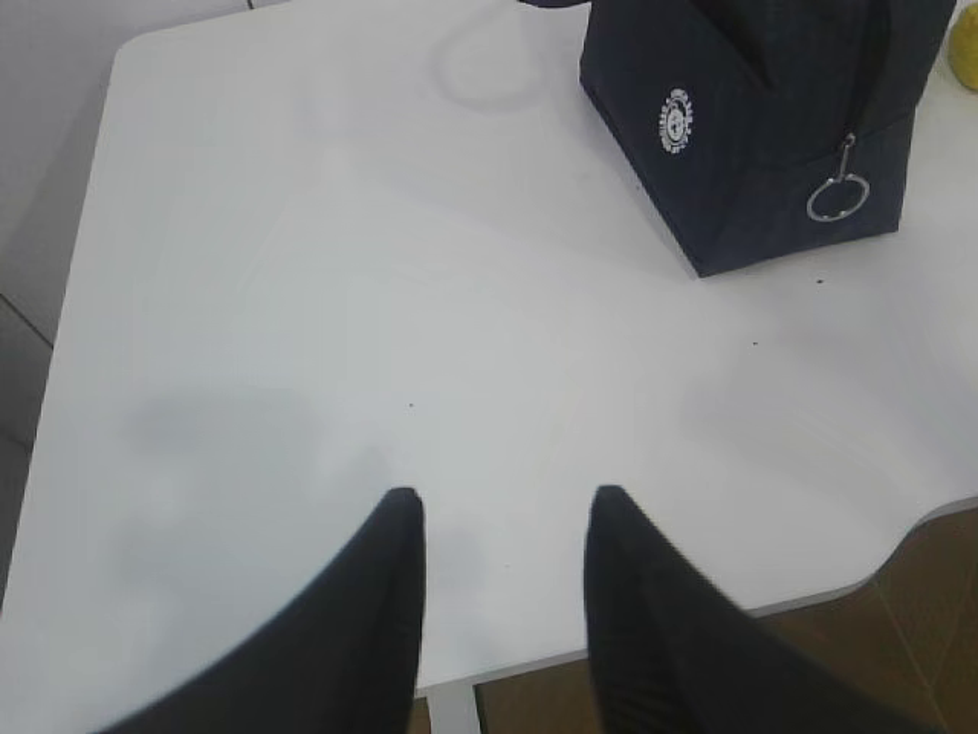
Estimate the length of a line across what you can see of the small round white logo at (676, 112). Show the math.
True size ≈ 3.5 cm
Edge pixels: (676, 89), (676, 153)
Apparent size = 153 − 89 = 64 px
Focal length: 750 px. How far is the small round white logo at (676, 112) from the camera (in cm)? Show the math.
Depth = focal length × true size / apparent size = 750 × 3.5 / 64 = 41.0 cm
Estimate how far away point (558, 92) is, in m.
0.571
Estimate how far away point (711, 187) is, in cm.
41.2
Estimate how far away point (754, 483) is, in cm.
37.0
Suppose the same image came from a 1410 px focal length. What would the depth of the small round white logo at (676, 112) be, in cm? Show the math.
Depth = focal length × true size / apparent size = 1410 × 3.5 / 64 = 77.1 cm
